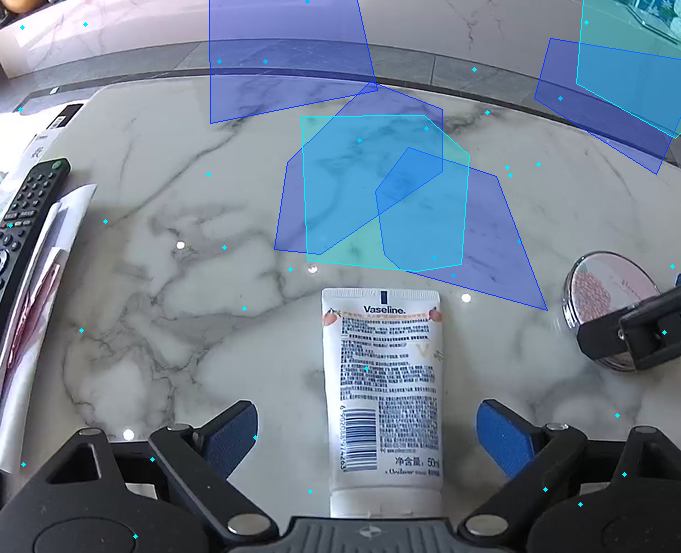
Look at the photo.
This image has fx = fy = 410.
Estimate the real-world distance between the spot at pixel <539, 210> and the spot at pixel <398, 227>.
approx. 9.0 cm
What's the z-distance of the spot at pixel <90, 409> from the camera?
approx. 16.3 cm
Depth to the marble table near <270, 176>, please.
approx. 23.5 cm
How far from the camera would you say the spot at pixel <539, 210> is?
approx. 22.1 cm
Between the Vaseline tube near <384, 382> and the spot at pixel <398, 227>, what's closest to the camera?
the Vaseline tube near <384, 382>
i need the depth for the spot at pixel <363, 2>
approx. 95.1 cm
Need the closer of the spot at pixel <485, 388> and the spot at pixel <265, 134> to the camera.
the spot at pixel <485, 388>
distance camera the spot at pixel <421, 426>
approx. 14.1 cm
